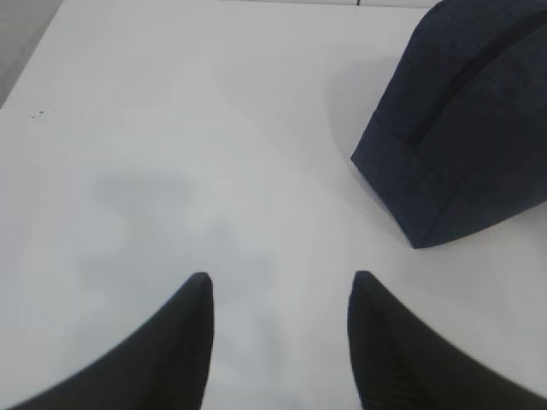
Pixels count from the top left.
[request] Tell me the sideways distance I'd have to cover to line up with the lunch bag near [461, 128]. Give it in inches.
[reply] 4.9 in right
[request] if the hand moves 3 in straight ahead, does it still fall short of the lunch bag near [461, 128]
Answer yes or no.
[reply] yes
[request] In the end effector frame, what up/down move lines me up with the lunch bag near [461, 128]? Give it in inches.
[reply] 0.3 in up
